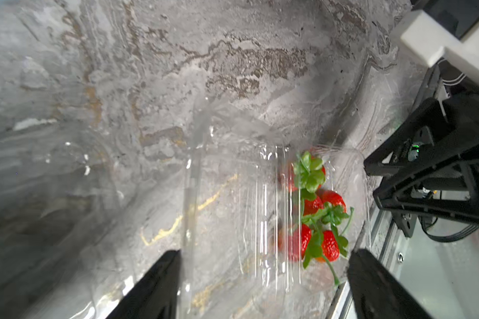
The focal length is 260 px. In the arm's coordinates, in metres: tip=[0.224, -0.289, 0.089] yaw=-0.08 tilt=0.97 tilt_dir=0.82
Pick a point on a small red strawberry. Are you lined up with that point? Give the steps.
Small red strawberry: pixel (329, 196)
Spot straight below the gripper: (178, 237)
Gap right in the picture ≈ 0.141 m
Gap up in the picture ≈ 0.018 m
Picture right, in the arm's axes = (cos(yaw), sin(yaw)) = (cos(-0.08), sin(-0.08)) = (0.997, -0.080)
Picture up, in the arm's axes = (-sin(yaw), cos(yaw)) = (0.080, 0.997)
Move = gap right × picture right + gap up × picture up = 0.141 × (0.997, -0.080) + 0.018 × (0.080, 0.997) = (0.142, 0.007) m
Target = tip + move = (0.224, -0.289) + (0.142, 0.007) = (0.366, -0.282) m
Distance to move = √(0.142² + 0.007²) = 0.142 m
Lined up (within 0.02 m)? 0.142 ≥ 0.02, so no
